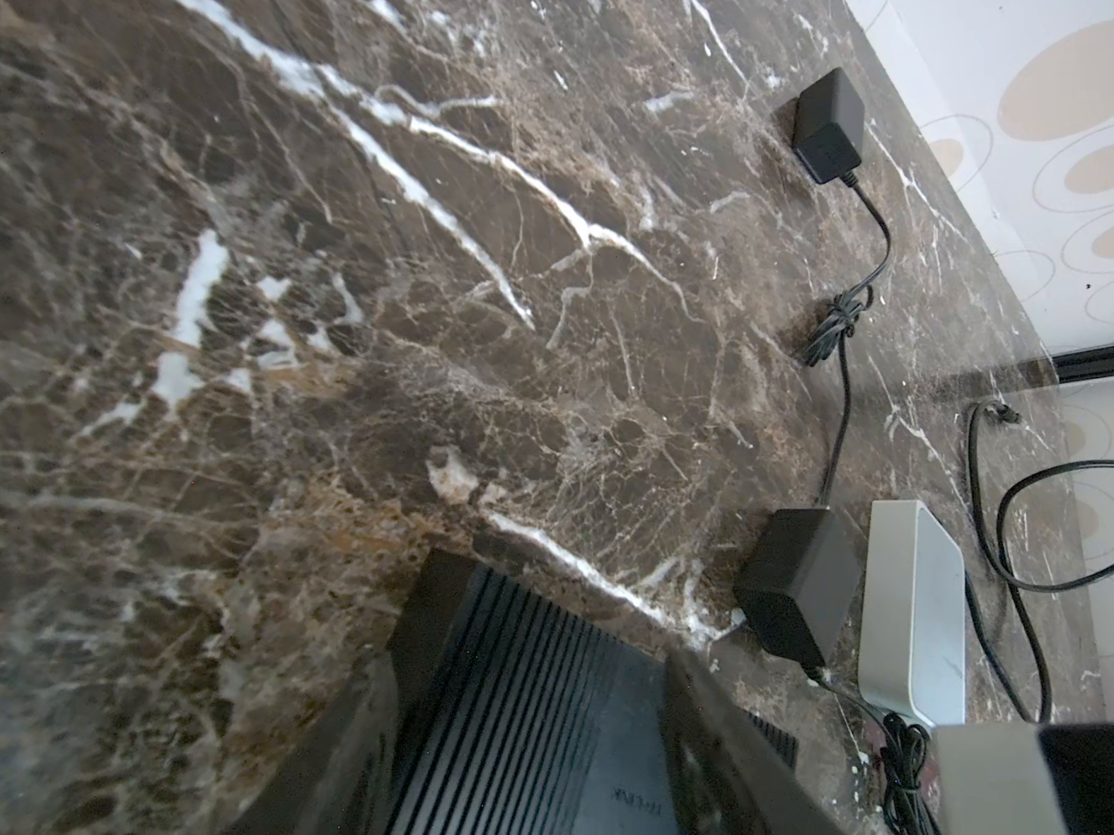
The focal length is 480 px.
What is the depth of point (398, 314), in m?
0.134
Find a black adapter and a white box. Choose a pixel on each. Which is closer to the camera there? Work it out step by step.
Black adapter: pixel (828, 120), depth ≈ 27.4 cm
White box: pixel (913, 668), depth ≈ 22.9 cm
Depths: 22.9 < 27.4
Closer: white box
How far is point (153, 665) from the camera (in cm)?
9.4
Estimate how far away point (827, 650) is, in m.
0.184
